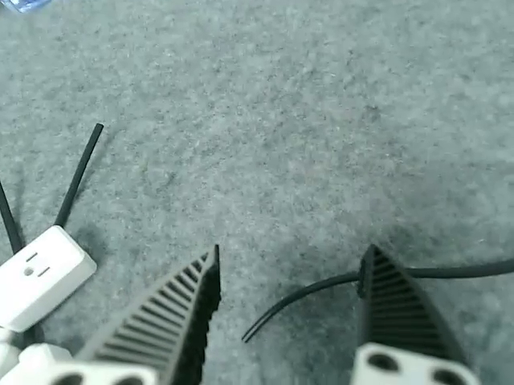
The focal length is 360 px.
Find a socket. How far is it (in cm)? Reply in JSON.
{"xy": [39, 274], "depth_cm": 18.1}
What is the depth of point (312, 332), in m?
0.165
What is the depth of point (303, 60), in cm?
24.8
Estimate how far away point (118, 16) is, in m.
0.316
